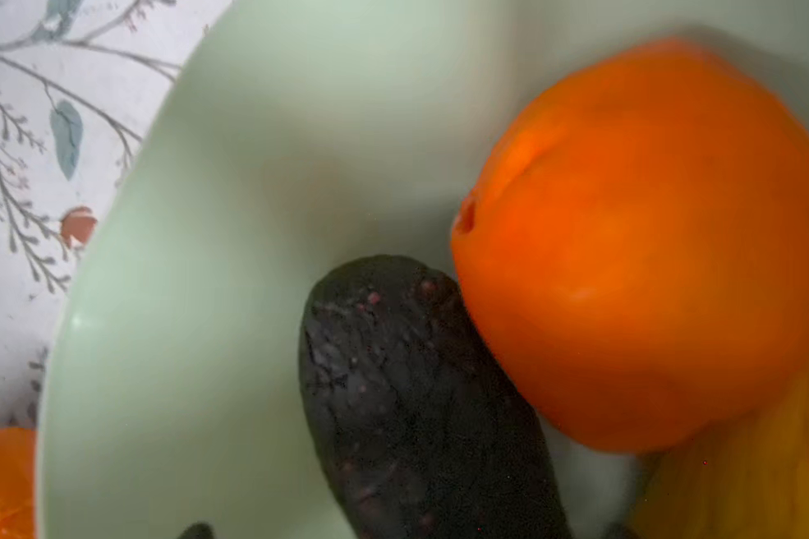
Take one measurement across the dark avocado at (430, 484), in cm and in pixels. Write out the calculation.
Actual span ≈ 4.1 cm
Opposite edges: (354, 527), (539, 424)
Apparent span = √((539 − 354)² + (527 − 424)²) = 212 px
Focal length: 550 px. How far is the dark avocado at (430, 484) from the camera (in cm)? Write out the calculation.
Distance from the camera = focal length × actual span ÷ apparent span = 550 × 4.1 ÷ 212 = 10.6 cm
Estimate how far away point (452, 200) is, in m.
0.143
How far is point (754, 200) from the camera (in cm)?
8.9
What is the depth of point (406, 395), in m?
0.106
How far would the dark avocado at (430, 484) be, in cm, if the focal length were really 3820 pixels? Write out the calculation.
Distance from the camera = focal length × actual span ÷ apparent span = 3820 × 4.1 ÷ 212 = 73.9 cm
